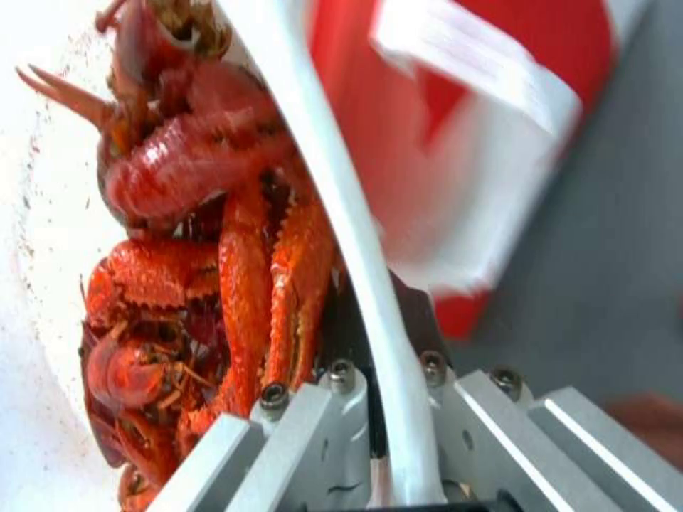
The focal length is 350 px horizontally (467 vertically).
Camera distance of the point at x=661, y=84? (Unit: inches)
11.4
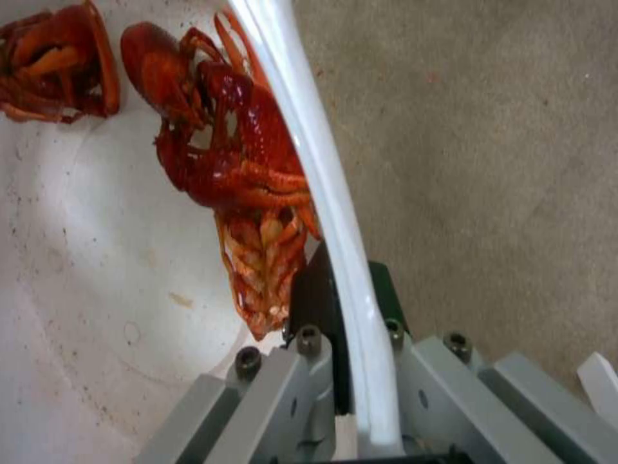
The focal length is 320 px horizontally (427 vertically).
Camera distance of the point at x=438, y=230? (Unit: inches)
26.6
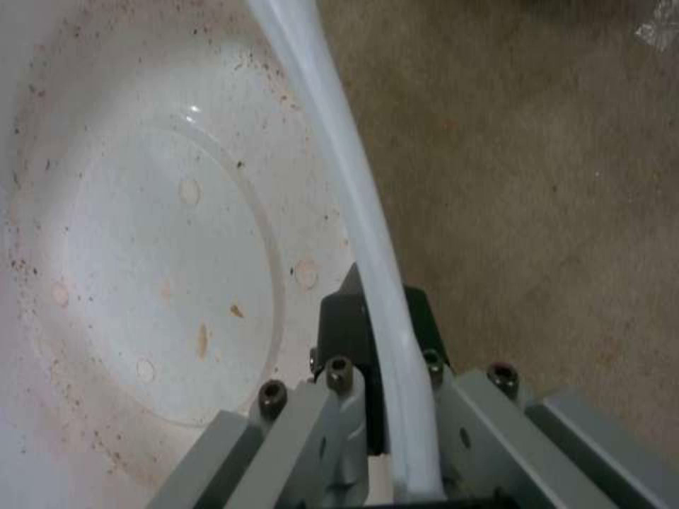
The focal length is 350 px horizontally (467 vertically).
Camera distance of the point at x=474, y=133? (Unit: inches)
25.7
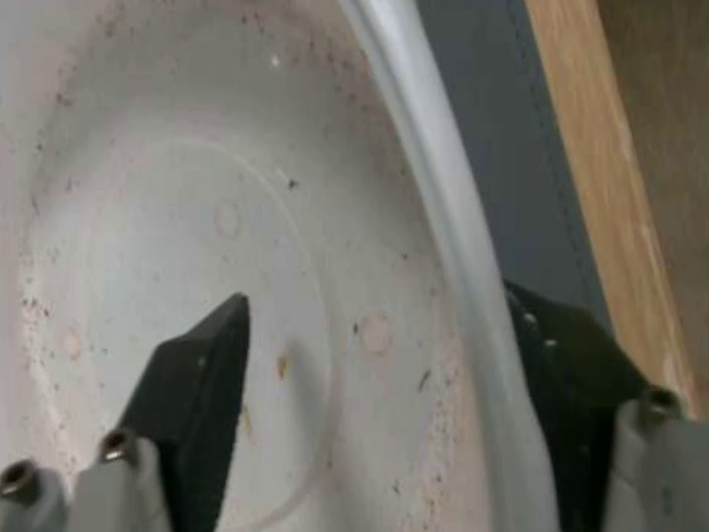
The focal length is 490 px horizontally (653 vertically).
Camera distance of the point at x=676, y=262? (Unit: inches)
31.3
